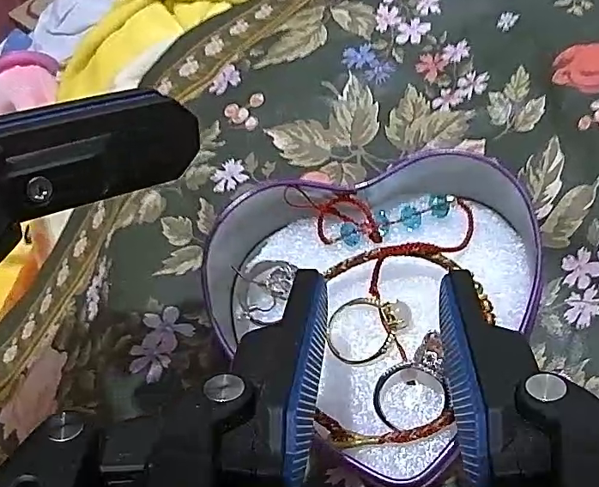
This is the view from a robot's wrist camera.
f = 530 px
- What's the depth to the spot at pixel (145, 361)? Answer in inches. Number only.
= 7.0
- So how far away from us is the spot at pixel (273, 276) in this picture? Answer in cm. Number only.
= 16.2
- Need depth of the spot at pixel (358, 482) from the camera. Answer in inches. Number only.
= 5.8
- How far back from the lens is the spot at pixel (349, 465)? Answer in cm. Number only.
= 12.7
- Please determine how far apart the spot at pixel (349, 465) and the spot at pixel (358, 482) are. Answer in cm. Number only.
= 2.6
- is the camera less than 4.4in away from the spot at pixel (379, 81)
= Nope
